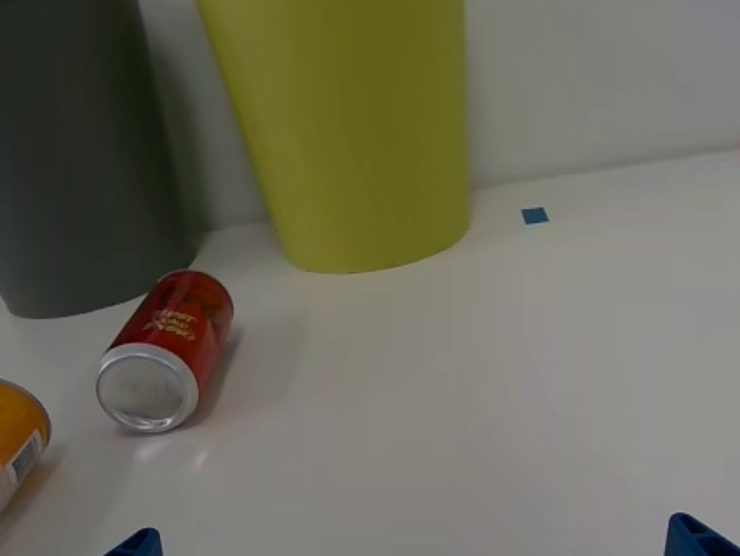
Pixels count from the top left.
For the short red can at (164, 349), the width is 2 inches.
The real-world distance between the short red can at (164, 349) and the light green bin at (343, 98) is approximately 8 inches.
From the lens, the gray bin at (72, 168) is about 19 inches away.
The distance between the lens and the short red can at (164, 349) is 13 inches.
